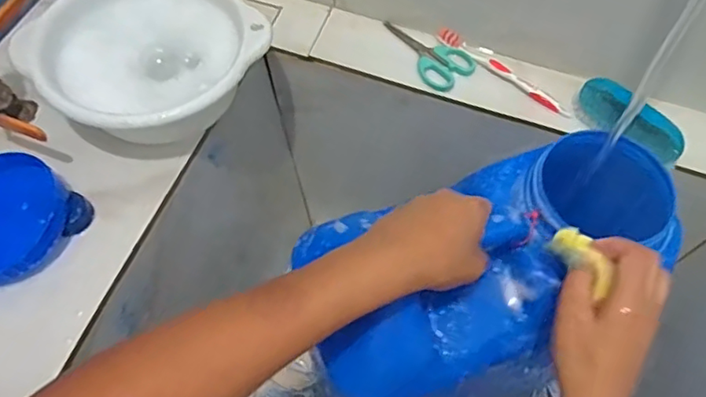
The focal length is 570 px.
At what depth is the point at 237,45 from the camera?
57.7 cm

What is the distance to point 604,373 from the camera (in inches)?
13.93

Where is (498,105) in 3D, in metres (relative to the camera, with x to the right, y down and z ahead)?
(0.163, -0.104, 0.624)

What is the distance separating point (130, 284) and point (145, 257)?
28 mm

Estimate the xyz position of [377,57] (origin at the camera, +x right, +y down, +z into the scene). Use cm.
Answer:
(3.0, -16.4, 65.9)

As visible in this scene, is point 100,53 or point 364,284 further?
point 100,53

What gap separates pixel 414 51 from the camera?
66.0 cm

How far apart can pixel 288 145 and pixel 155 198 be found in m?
0.270

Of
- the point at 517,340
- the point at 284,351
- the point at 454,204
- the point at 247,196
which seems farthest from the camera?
the point at 247,196

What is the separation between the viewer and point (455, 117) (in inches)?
25.43

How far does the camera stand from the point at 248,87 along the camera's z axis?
2.124ft

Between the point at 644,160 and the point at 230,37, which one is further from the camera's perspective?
the point at 230,37

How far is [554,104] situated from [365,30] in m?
0.239

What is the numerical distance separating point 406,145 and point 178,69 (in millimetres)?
284

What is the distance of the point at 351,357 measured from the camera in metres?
0.416

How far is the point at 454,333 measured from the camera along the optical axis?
45.3cm

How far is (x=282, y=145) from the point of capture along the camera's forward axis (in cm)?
79.6

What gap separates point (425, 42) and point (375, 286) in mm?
406

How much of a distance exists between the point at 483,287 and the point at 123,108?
1.196 feet

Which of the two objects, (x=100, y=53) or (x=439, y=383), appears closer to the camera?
(x=439, y=383)

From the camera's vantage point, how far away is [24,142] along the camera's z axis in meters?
0.620

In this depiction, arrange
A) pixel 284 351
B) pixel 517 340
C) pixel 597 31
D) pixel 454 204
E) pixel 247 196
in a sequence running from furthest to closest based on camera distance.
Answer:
1. pixel 247 196
2. pixel 597 31
3. pixel 517 340
4. pixel 454 204
5. pixel 284 351

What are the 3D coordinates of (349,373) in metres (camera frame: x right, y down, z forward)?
(-0.002, 0.127, 0.415)
